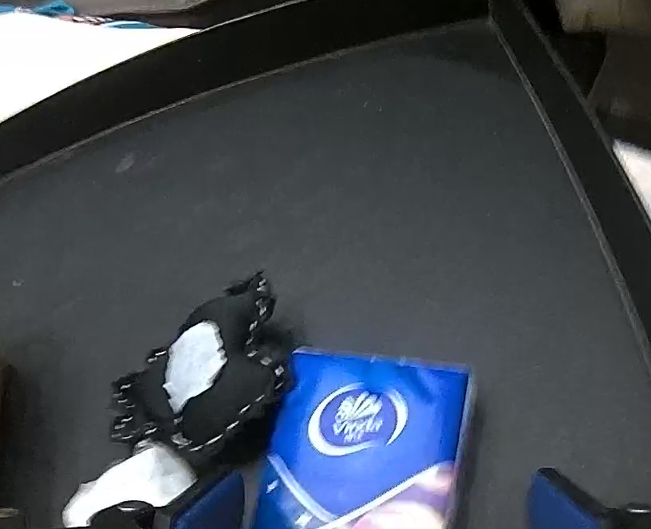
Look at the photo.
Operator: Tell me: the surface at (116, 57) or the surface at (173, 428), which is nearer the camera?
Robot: Closer: the surface at (173, 428)
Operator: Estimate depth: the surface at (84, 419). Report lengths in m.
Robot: 0.190 m, roughly.
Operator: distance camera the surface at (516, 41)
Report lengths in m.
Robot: About 0.225 m from the camera.
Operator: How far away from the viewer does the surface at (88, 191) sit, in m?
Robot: Maybe 0.260 m.
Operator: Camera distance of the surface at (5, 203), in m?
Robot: It's 0.281 m away.
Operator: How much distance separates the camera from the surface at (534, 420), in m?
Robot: 0.149 m or so.
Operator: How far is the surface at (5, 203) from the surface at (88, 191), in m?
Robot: 0.062 m
